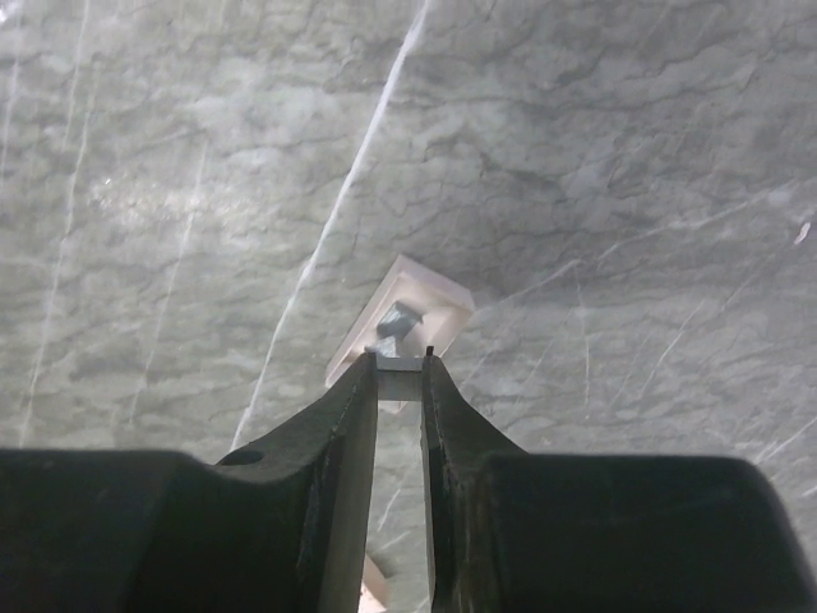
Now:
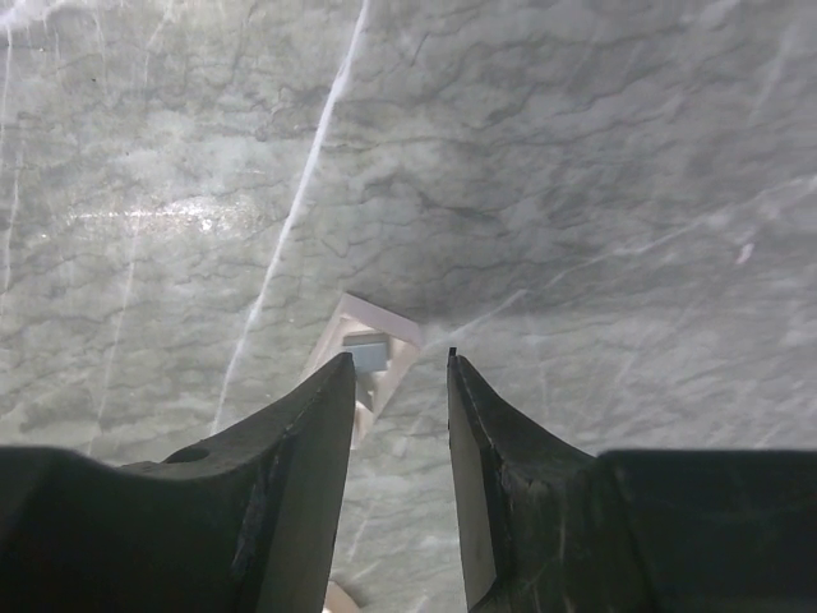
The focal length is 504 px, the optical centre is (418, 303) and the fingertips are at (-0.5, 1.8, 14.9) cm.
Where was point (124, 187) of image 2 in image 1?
[190, 134]
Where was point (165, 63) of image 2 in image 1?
[241, 8]
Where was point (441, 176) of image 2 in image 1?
[504, 138]
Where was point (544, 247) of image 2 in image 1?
[601, 216]
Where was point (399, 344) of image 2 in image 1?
[448, 309]
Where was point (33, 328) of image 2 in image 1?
[90, 276]
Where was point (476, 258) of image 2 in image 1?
[532, 225]
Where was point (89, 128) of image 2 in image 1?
[161, 72]
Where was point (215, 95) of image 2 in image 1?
[287, 43]
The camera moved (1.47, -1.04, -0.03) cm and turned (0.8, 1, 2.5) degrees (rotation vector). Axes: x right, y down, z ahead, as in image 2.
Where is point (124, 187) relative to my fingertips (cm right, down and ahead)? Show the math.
In image 1: (190, 134)
Lens distortion: small
Corrected for the turn = (190, 134) rotated by (-0.8, -1, -2.5) degrees = (173, 151)
Parallax in x = 173 - 124 = 49 px
Pixels from centre = 173 - 418 = -245 px
Depth = (focal length · move right - pixels from centre · move ahead) / parallax = (504 · 1.47 - (-245) · (-0.03)) / 49 = (740.88 - 7.35) / 49 = 733.53 / 49 = 15.0 cm
Right of the camera = (x - centre x) · depth / focal length = (124 - 418) · 15.0 / 504 = -8.8 cm
Down from the camera = (y - centre y) · depth / focal length = (187 - 303) · 15.0 / 504 = -3.5 cm
Offset = (right, down, depth) - fingertips = (-8.8, -3.5, 15.0) - (-0.5, 1.8, 14.9) = (-8.3, -5.3, 0.1) cm
Between the fingers? no
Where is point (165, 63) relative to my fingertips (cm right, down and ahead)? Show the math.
In image 1: (241, 8)
Lens distortion: small
Corrected for the turn = (241, 8) rotated by (-0.8, -1, -2.5) degrees = (220, 24)
Parallax in x = 220 - 165 = 55 px
Pixels from centre = 220 - 418 = -198 px
Depth = (focal length · move right - pixels from centre · move ahead) / parallax = (504 · 1.47 - (-198) · (-0.03)) / 55 = (740.88 - 5.94) / 55 = 734.94 / 55 = 13.4 cm
Right of the camera = (x - centre x) · depth / focal length = (165 - 418) · 13.4 / 504 = -6.7 cm
Down from the camera = (y - centre y) · depth / focal length = (63 - 303) · 13.4 / 504 = -6.4 cm
Offset = (right, down, depth) - fingertips = (-6.7, -6.4, 13.4) - (-0.5, 1.8, 14.9) = (-6.2, -8.2, -1.5) cm
Between the fingers? no
